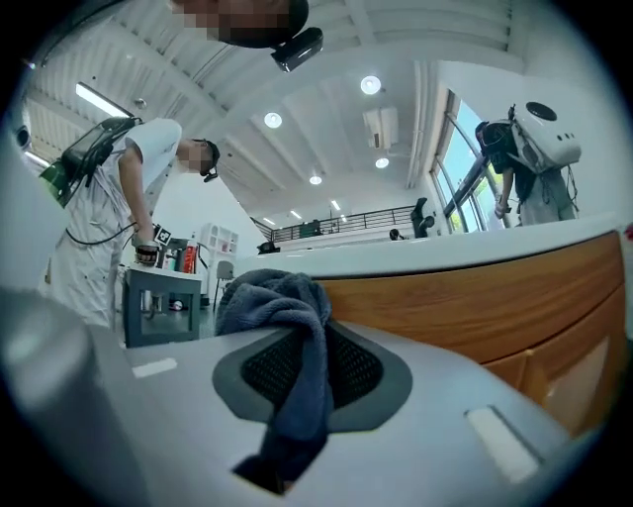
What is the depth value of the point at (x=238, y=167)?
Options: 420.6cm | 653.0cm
653.0cm
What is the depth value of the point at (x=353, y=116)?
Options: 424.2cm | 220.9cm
424.2cm
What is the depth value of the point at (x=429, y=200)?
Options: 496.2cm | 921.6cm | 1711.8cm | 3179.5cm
496.2cm
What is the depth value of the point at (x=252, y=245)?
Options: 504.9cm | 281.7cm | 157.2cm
504.9cm
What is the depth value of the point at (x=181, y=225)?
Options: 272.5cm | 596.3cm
272.5cm
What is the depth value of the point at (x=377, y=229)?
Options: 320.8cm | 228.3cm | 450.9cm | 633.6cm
633.6cm
